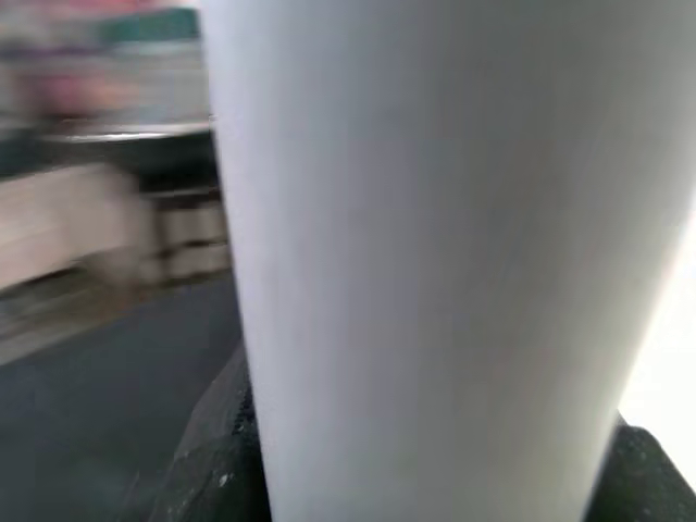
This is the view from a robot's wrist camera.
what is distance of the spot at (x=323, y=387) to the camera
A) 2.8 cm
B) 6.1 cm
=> B
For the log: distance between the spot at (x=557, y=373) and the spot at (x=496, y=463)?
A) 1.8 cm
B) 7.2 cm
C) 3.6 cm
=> A
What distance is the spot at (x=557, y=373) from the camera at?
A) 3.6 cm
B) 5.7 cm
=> B
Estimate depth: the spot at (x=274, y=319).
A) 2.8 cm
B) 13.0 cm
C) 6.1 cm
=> C
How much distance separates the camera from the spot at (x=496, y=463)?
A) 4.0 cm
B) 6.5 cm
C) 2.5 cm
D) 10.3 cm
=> B
